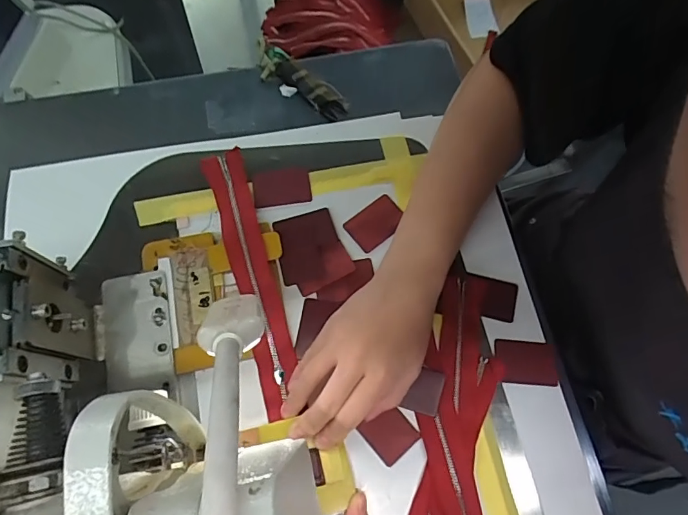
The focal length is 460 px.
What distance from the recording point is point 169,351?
36.7 cm

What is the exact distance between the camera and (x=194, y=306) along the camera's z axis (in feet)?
1.25

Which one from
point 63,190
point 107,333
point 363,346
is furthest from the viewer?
point 63,190

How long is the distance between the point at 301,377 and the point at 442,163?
0.672 feet

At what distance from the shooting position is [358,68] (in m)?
0.49

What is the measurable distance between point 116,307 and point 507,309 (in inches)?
12.80

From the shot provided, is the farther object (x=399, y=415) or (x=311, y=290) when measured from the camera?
(x=311, y=290)

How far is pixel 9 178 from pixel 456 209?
1.322ft

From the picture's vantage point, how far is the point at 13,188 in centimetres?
41.7

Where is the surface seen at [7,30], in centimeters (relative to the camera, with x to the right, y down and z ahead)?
(-43.0, -29.0, 59.0)

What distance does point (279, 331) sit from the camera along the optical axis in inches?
14.86

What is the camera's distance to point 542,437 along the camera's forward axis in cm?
37.0

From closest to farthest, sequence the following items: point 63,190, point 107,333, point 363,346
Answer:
point 363,346 → point 107,333 → point 63,190

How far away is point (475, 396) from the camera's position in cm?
36.8

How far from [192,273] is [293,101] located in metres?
0.20

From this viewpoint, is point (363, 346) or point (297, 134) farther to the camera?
point (297, 134)

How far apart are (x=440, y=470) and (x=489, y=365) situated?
3.57 inches

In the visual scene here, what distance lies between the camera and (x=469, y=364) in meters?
0.38

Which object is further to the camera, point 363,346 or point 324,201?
point 324,201

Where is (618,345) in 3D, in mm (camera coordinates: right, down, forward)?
(229, 73, 386)

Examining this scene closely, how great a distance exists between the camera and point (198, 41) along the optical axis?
900mm

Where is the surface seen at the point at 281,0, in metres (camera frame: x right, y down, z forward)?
(-0.116, -0.475, 0.853)
